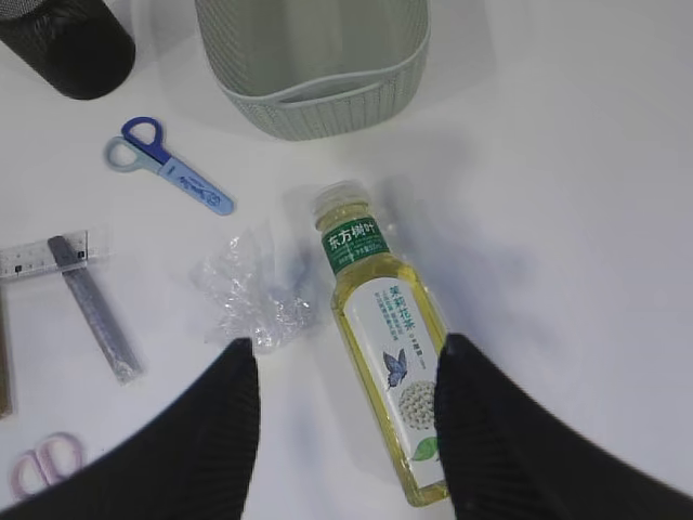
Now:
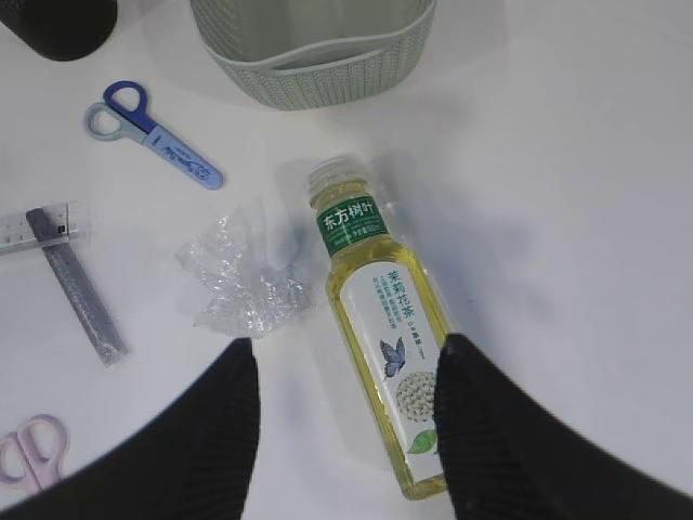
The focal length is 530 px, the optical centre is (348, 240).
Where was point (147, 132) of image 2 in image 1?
[163, 163]
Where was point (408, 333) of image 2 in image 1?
[409, 344]
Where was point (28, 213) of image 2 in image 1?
[50, 240]
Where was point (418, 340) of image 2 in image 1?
[419, 351]
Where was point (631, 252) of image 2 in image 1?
[621, 268]
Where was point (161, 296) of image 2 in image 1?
[175, 316]
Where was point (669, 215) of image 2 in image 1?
[656, 231]
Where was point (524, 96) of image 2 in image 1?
[515, 124]
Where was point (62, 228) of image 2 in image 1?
[81, 253]
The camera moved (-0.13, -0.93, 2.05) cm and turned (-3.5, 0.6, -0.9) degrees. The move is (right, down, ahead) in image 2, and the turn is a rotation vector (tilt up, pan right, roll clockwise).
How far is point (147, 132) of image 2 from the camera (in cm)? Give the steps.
Match in image 1: (163, 163)
Lens distortion: small
Corrected for the turn = (163, 163) rotated by (3.5, -0.6, 0.9) degrees = (156, 126)
Disparity in x = 156 - 147 = 9 px, too small to triangulate
Depth ~ 40.4 cm
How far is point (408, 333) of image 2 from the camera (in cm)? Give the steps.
Match in image 1: (409, 344)
Lens distortion: small
Corrected for the turn = (409, 344) rotated by (3.5, -0.6, 0.9) degrees = (401, 312)
Disparity in y = 312 - 333 = -21 px
Pixels from centre = 312 - 240 = 72 px
Depth = (focal length * move down - pixels from centre * move ahead) / disparity = (530 * (-0.93) - 72 * 2.05) / (-21) = (-492.9 - 147.6) / (-21) = -640.5 / (-21) = 30.5 cm
